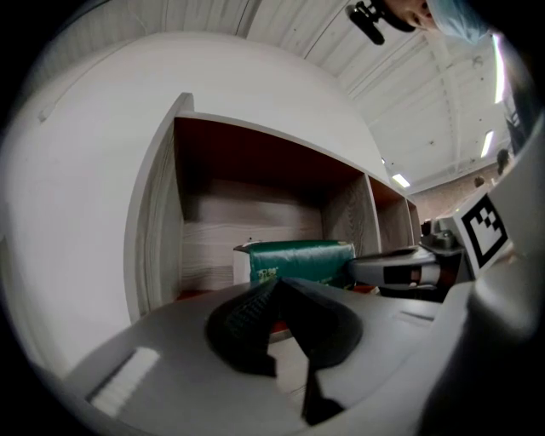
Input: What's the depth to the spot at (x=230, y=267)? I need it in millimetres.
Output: 204 mm from the camera.
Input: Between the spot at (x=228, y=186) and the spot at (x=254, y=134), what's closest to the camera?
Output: The spot at (x=254, y=134) is nearer.
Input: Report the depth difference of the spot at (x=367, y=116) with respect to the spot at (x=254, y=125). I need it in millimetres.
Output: It's 1068 mm deeper.
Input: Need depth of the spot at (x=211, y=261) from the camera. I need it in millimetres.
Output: It's about 194 mm away.
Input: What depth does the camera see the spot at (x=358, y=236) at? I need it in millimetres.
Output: 216 mm from the camera.
